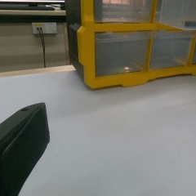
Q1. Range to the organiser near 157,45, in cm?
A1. 35.6 centimetres

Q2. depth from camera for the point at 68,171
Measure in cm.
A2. 18.7 centimetres

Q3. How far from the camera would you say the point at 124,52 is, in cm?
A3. 33.9 centimetres

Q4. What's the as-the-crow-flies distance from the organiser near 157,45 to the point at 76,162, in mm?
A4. 281 millimetres

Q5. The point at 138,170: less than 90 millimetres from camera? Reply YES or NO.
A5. NO

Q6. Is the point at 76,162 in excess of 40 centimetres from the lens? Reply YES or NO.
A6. NO

